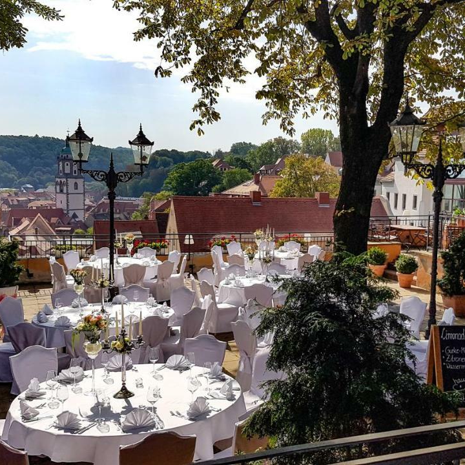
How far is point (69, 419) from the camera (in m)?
3.984
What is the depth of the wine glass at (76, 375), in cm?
486.5
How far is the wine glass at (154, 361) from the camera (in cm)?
635.2
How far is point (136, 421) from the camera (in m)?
3.965
